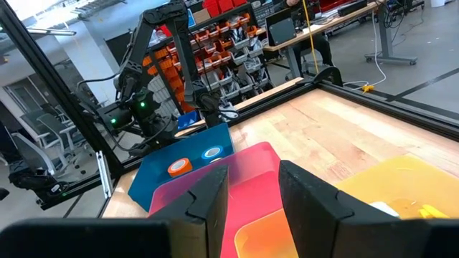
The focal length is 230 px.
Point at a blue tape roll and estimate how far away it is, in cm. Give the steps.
Position in the image: (214, 153)
Opposite edges: (201, 158), (223, 149)
Span in the image = √((223 − 201)² + (158 − 149)²) = 24 px
True span ≈ 5.9 cm
Distance from the camera = focal length × true span / span in the image = 230 × 5.9 / 24 = 56.5 cm
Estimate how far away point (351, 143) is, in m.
0.47
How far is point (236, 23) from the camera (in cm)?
230.1
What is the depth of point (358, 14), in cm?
244.8
